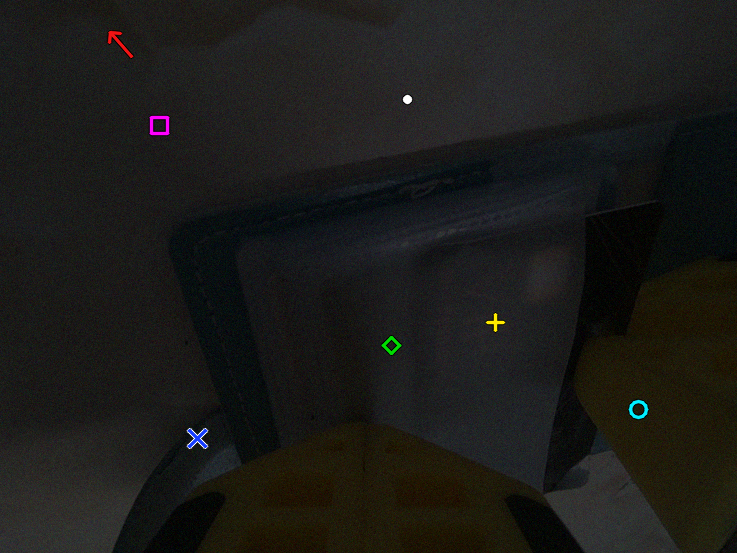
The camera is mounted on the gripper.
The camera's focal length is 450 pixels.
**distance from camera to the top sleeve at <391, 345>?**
Around 8.3 cm.

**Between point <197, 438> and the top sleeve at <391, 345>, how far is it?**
Around 4.3 cm.

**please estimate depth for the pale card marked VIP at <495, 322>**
Around 9.0 cm.

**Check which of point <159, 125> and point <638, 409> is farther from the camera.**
Point <638, 409>.

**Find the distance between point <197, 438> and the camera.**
Around 8.9 cm.

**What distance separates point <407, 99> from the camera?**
Around 7.5 cm.

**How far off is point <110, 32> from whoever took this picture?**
Around 5.8 cm.

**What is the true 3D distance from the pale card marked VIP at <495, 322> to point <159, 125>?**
Around 6.9 cm.

